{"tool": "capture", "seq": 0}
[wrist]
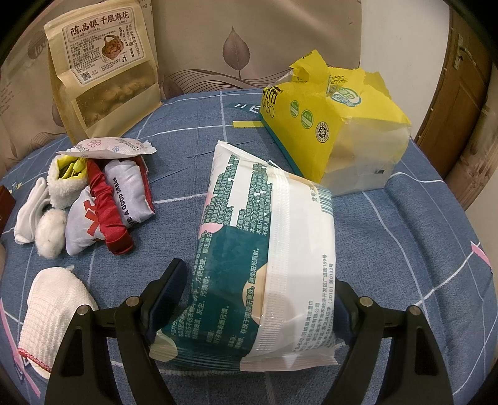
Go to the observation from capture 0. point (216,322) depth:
6.6 centimetres
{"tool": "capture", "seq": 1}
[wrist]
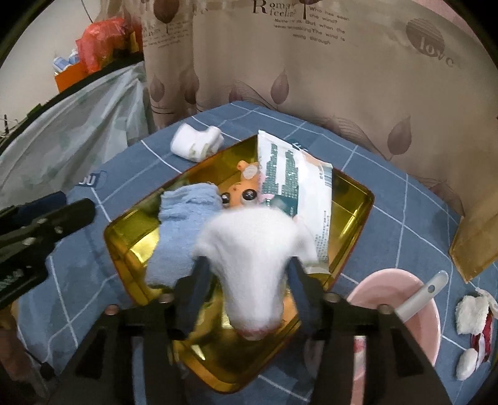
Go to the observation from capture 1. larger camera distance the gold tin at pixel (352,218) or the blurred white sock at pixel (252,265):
The gold tin
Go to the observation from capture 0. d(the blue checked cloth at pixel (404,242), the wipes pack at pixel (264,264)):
13.9 centimetres
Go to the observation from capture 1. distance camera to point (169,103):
51.7 centimetres
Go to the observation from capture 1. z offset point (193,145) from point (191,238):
12.1 centimetres
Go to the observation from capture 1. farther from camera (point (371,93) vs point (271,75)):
Point (271,75)
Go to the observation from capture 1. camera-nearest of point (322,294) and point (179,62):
Point (322,294)
